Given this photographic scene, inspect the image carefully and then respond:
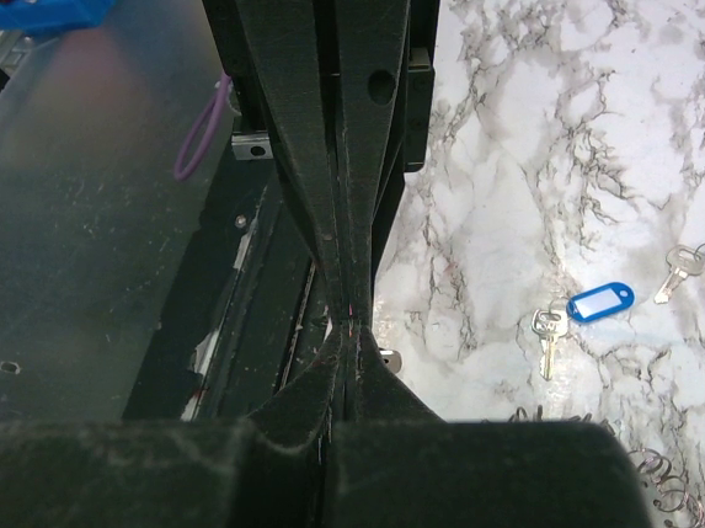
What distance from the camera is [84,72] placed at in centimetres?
65.5

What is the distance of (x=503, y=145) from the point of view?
0.435 m

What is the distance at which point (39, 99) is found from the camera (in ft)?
2.127

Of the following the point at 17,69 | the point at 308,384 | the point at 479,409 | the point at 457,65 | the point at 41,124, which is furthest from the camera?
the point at 17,69

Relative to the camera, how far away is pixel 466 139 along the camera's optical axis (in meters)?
0.448

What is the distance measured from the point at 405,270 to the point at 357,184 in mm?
257

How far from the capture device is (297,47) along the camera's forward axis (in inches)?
5.29

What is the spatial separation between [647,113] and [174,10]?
23.95 inches

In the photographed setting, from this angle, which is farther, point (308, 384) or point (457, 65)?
point (457, 65)

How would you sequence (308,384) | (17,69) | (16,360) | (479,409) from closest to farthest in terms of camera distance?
(308,384) < (479,409) < (16,360) < (17,69)

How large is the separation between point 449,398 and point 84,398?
30.3 cm

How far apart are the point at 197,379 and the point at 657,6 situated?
56.2cm

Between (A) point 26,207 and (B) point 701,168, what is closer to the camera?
(B) point 701,168

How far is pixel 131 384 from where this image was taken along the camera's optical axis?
405 millimetres

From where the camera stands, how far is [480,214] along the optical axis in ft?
1.329

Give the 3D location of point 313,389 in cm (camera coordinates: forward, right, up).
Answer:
(9.6, -0.8, -2.5)

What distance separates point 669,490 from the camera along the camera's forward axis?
0.280 meters

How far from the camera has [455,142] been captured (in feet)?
1.474

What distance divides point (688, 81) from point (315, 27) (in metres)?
0.434

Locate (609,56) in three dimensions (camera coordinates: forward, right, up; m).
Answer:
(0.456, 0.249, 0.201)

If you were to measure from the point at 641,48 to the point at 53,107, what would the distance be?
683 mm

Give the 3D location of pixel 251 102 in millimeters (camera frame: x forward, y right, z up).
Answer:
(188, -39, 62)

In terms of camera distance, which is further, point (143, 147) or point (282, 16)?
point (143, 147)
